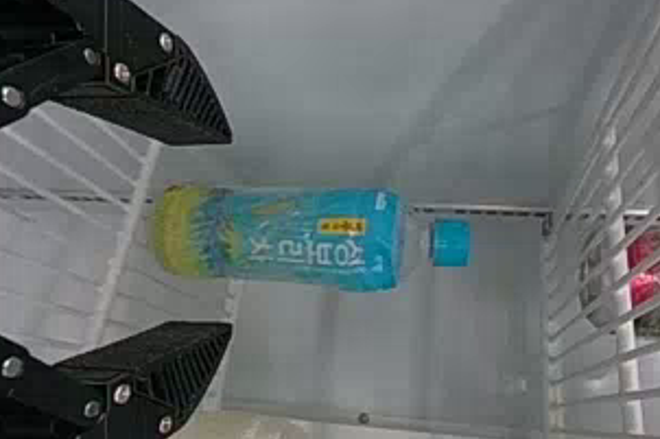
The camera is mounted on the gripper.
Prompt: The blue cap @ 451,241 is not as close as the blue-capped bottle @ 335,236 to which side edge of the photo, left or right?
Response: Left

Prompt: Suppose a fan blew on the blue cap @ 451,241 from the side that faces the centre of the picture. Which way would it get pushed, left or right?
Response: Right

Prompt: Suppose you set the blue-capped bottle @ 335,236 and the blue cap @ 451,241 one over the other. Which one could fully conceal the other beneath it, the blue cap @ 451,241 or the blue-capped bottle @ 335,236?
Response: The blue-capped bottle

